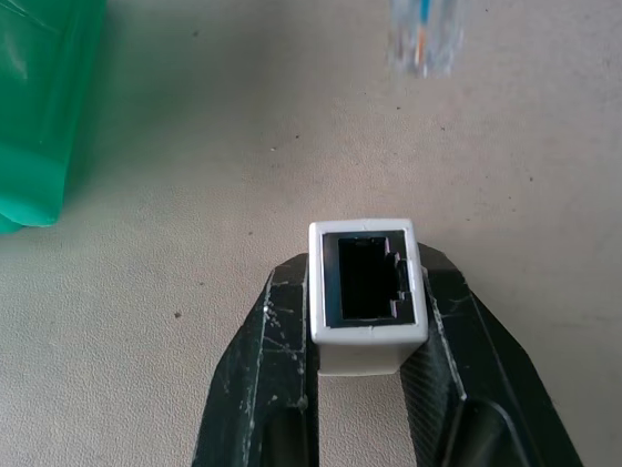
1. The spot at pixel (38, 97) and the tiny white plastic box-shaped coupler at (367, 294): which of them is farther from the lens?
The spot at pixel (38, 97)
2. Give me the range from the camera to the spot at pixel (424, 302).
7.1 centimetres
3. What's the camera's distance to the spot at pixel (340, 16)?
14.3 centimetres
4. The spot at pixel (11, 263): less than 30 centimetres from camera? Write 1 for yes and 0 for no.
1
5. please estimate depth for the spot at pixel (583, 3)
14.0 centimetres
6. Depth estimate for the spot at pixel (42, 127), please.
10.5 centimetres
